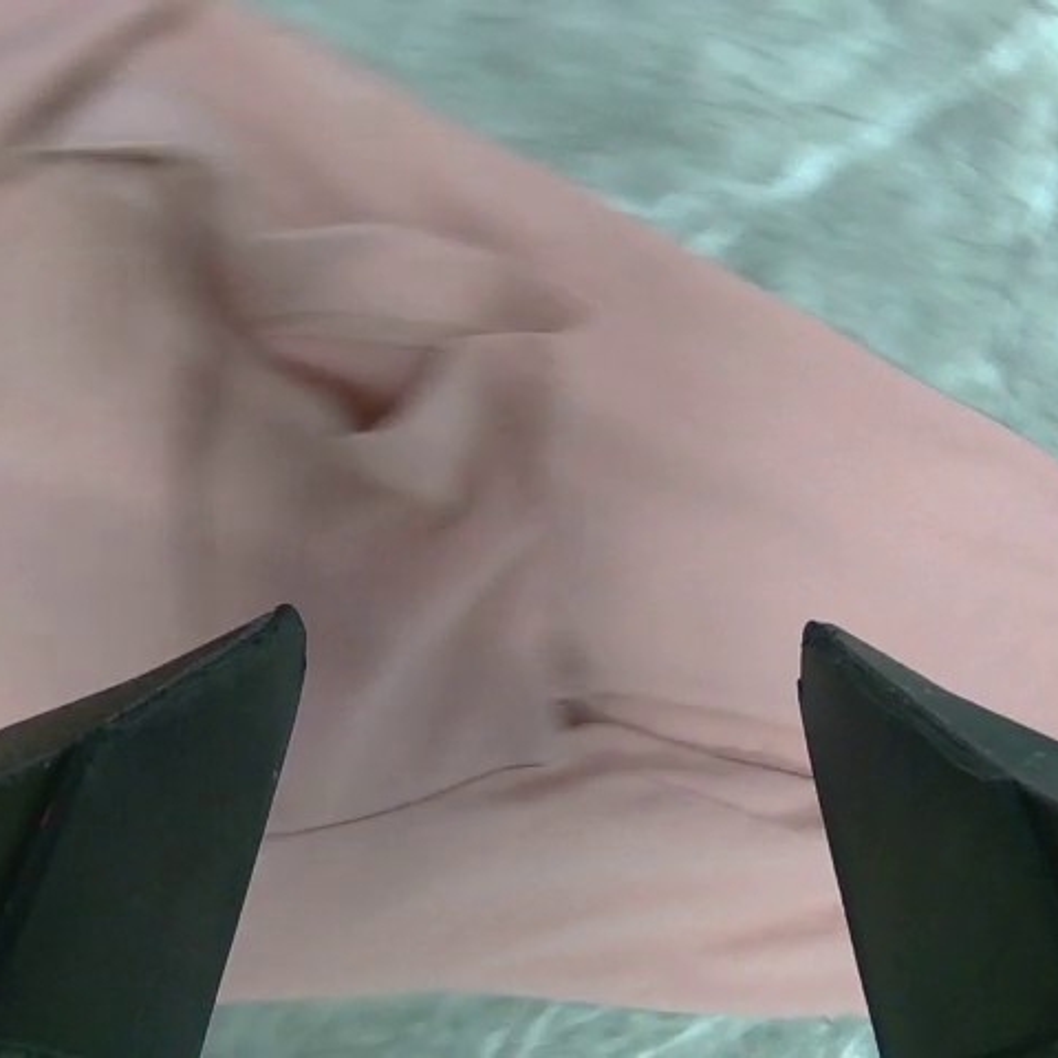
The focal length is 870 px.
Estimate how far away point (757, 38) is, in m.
0.249
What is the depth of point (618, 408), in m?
0.253
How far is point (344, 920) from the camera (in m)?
0.250
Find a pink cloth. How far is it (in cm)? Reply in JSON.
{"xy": [763, 508], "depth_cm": 28.2}
